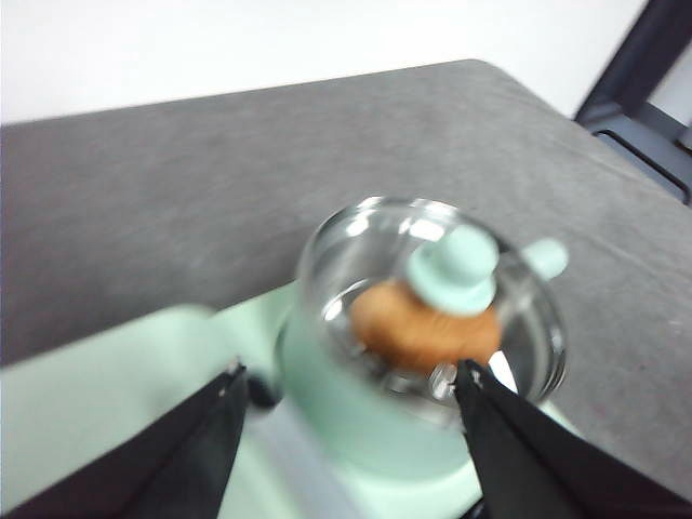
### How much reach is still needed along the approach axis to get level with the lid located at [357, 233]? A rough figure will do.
8 inches

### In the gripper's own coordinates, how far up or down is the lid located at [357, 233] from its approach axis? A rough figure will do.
down by 1 inch

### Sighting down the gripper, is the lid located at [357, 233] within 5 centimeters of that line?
yes

